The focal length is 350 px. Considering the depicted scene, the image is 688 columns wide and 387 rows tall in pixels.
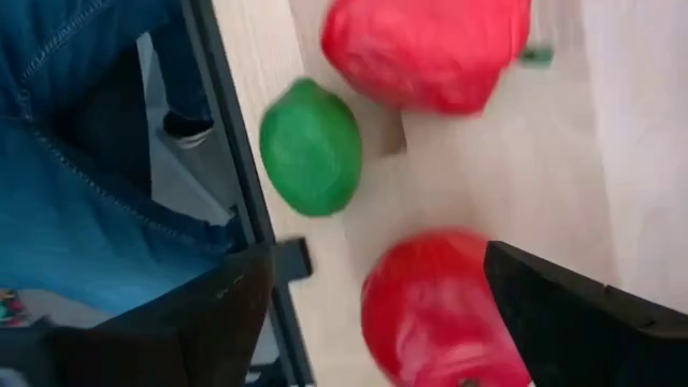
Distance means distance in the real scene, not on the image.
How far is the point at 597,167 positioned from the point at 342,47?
0.140m

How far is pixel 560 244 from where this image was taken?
0.603 ft

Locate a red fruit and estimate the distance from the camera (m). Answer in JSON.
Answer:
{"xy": [446, 312], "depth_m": 0.139}

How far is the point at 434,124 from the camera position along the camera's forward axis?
0.185 meters

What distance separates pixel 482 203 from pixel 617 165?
66 millimetres

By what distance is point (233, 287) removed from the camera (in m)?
0.077

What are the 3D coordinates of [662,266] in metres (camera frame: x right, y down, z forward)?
(0.162, 0.036, 0.176)

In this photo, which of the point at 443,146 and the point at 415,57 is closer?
the point at 415,57

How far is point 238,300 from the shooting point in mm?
79

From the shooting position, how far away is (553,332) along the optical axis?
0.076 meters

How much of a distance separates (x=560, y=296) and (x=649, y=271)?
15.3cm

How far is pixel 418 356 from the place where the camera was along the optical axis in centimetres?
13.7

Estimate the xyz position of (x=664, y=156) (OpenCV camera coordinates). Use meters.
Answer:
(0.154, -0.019, 0.166)

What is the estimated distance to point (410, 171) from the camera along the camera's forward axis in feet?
0.632

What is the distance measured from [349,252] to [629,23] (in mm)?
178

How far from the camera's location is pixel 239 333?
0.264 ft

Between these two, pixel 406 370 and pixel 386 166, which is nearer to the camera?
pixel 406 370

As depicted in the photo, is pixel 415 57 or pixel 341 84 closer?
pixel 415 57
